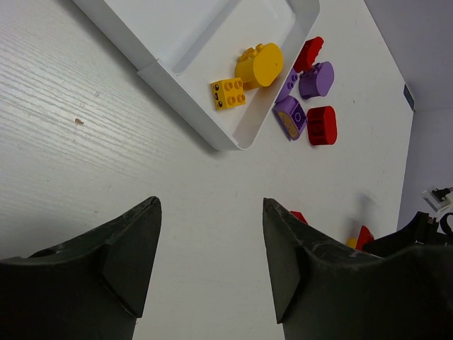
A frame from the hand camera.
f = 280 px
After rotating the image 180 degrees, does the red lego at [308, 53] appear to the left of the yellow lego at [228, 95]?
yes
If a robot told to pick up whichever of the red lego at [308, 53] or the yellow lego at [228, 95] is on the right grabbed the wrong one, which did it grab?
the yellow lego
